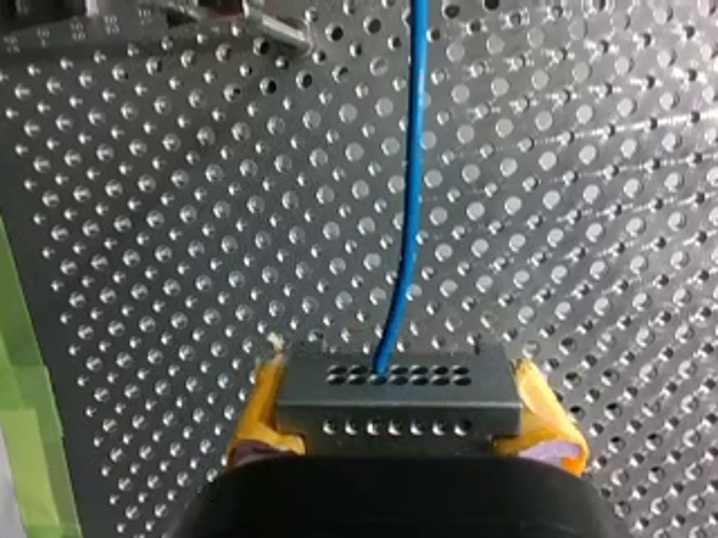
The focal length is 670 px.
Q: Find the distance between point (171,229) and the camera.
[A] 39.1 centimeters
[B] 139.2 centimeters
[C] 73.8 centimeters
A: [A]
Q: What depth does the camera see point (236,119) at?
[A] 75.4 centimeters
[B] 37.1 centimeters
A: [B]
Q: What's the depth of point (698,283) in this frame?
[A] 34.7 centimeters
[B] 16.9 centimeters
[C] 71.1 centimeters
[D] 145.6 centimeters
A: [A]
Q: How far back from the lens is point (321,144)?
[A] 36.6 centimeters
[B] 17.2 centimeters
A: [A]
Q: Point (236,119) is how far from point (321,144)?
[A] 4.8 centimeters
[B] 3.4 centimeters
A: [A]
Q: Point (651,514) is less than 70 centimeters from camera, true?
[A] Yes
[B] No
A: [A]
